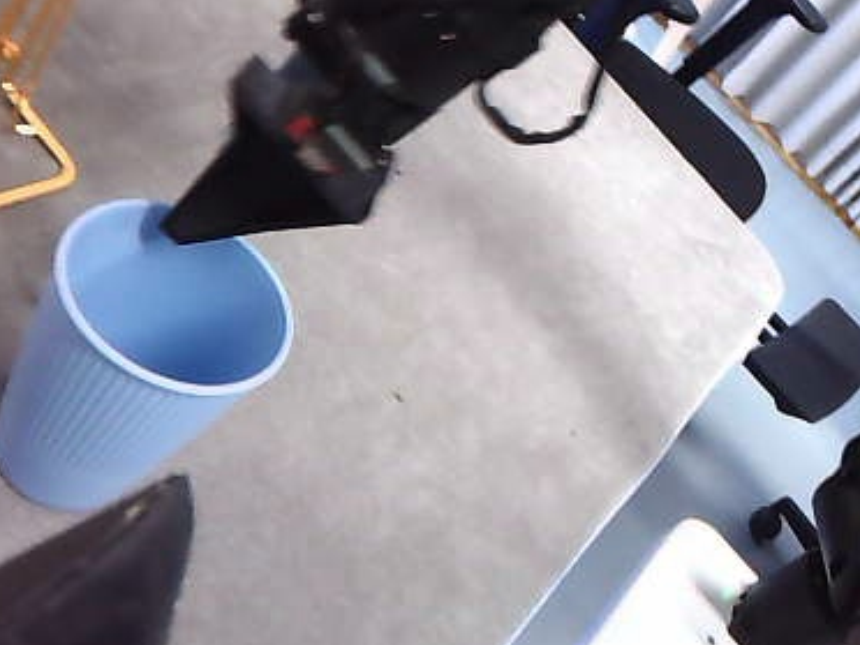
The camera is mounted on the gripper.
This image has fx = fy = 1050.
Input: tcp to the pale blue ribbed plastic cup at 151,331 along the approach axis, how far
1. 26.8 cm 2. 6.5 cm 3. 3.2 cm 4. 13.2 cm
Output: 1
Input: How far to the left or right of where the gripper is pointing is the pale blue ribbed plastic cup at 151,331?
1. right by 15.6 cm 2. left by 15.6 cm
Output: 2
